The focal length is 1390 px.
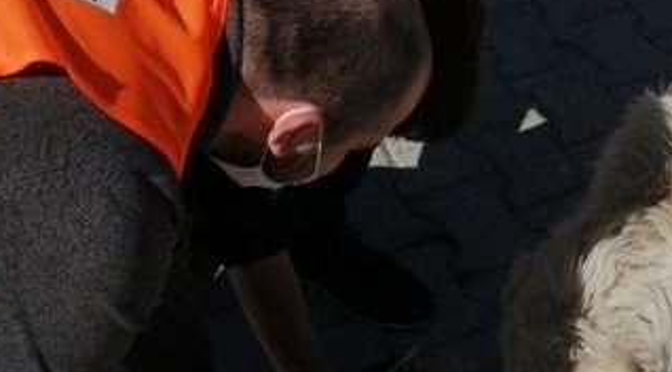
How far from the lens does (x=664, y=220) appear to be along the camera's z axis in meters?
3.18

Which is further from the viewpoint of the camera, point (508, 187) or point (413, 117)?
point (508, 187)

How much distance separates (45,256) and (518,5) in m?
3.71

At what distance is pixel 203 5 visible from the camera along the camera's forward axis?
7.24ft

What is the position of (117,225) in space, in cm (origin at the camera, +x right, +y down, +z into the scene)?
(-31, 6, 201)

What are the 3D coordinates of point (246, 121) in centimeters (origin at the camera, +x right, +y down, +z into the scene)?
(-15, -11, 231)

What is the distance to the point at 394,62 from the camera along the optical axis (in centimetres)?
230

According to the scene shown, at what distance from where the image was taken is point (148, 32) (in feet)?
7.10

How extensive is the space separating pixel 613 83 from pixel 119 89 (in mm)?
3208

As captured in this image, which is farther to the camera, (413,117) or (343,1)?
(413,117)

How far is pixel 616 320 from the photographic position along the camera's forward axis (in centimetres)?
314

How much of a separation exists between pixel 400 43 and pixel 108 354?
68 centimetres

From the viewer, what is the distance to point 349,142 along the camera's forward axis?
7.95 feet

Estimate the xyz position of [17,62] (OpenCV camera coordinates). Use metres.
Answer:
(-0.45, -0.18, 2.02)

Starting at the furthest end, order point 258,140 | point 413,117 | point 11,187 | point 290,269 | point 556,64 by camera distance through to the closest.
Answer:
point 556,64, point 290,269, point 413,117, point 258,140, point 11,187

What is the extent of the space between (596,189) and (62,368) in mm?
1628

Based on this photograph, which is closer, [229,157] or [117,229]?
[117,229]

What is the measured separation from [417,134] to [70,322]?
1151 millimetres

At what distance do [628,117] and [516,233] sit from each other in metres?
1.15

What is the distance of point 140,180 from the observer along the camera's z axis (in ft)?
6.68

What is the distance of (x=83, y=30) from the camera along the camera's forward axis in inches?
83.3

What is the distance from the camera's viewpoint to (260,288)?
3.56 metres

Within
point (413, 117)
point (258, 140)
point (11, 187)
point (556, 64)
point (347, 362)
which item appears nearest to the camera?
point (11, 187)
